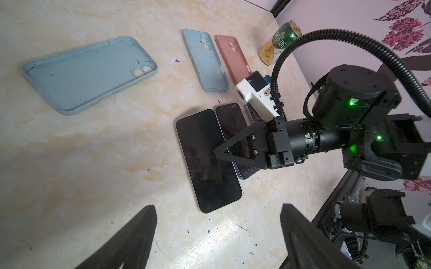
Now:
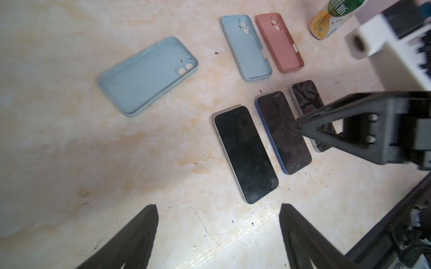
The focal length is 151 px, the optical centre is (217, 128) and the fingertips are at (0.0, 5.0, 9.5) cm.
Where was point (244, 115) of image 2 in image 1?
[208, 119]
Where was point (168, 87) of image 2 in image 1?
[120, 87]
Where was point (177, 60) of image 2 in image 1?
[133, 61]
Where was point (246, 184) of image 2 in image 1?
[203, 191]
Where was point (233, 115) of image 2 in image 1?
[197, 118]
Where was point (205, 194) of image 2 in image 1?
[158, 203]
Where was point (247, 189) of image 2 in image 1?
[203, 196]
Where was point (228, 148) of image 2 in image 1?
[187, 153]
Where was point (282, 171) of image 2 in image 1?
[238, 176]
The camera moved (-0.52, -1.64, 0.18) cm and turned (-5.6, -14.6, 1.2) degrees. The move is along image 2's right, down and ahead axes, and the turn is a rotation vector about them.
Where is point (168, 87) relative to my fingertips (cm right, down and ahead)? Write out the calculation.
Match in image 1: (120, 87)
Lens distortion: small
Corrected for the turn = (120, 87) rotated by (5.6, 14.6, -1.2) degrees = (165, 78)
Disparity in y = 78 - 87 = -9 px, too small to triangulate
Depth: about 25.2 cm
Right of the camera: about -8.2 cm
Down from the camera: about -6.4 cm
Offset = (right, down, depth) - fingertips = (-8.2, -6.4, 25.2) - (0.0, 5.0, 9.5) = (-8.2, -11.4, 15.7) cm
If I closed now, would that point be between the fingertips? no
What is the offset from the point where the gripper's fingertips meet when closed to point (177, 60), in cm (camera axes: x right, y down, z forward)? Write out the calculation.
Match in image 1: (133, 61)
Lens distortion: small
Corrected for the turn = (133, 61) rotated by (5.6, 14.6, -1.2) degrees = (174, 52)
Disparity in y = 52 - 60 = -8 px, too small to triangulate
Depth: about 27.0 cm
Right of the camera: about -7.2 cm
Down from the camera: about -11.5 cm
Offset = (right, down, depth) - fingertips = (-7.2, -11.5, 27.0) - (0.0, 5.0, 9.5) = (-7.2, -16.5, 17.5) cm
If I closed now, would that point be between the fingertips? no
